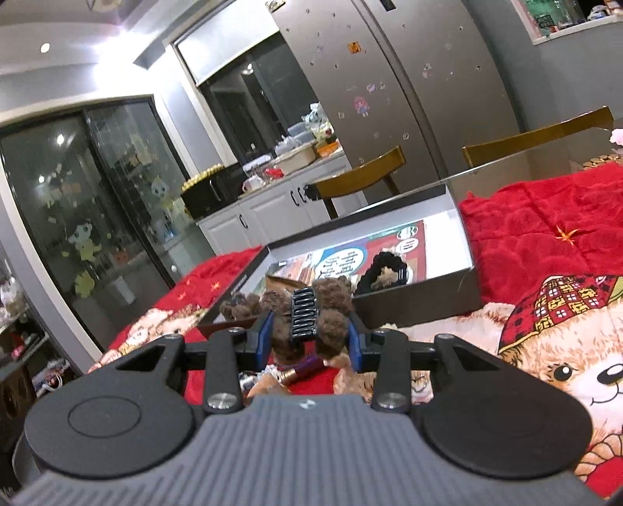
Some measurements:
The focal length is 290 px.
Tell me the distance from the viewpoint to the surface at [323, 376]. (Unit: centimetres) Return JSON.
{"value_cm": 22.6}
If I'm looking through this camera, how far away is the black box at [421, 310] in centimetres? Return JSON.
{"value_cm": 21.3}
Compared to the surface at [425, 209], how much farther from the lens is the surface at [228, 212] in centimetres? Return JSON.
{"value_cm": 175.8}
Need the closer of the surface at [184, 232] and the surface at [235, 467] to the camera. Return JSON.
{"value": "surface at [235, 467]"}
